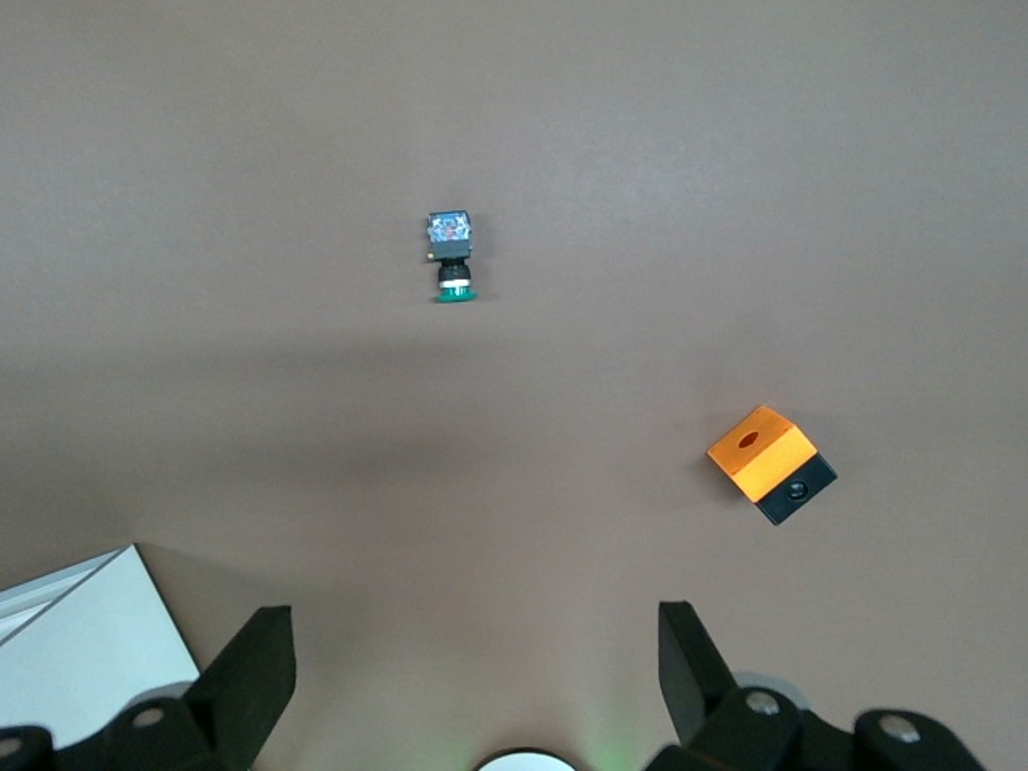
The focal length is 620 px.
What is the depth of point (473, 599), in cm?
64.8
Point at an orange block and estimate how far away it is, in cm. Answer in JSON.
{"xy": [765, 448], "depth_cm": 54.0}
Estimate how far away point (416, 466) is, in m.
0.615
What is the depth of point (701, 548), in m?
0.636
